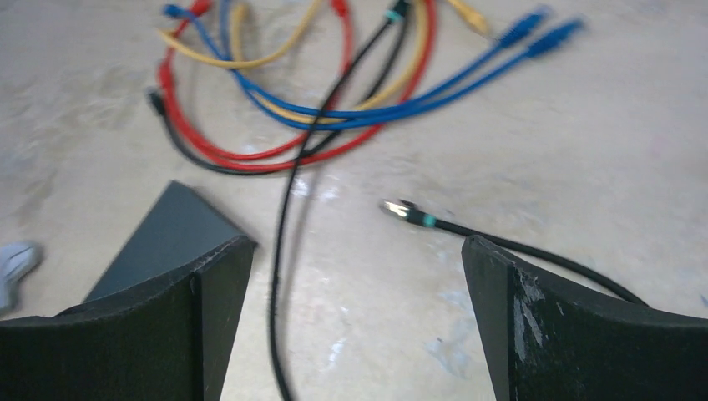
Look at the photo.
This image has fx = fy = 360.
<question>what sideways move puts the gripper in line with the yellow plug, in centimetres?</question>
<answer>Right 8.9 cm.</answer>
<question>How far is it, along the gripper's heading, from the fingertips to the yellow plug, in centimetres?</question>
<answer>Approx. 23.6 cm.</answer>
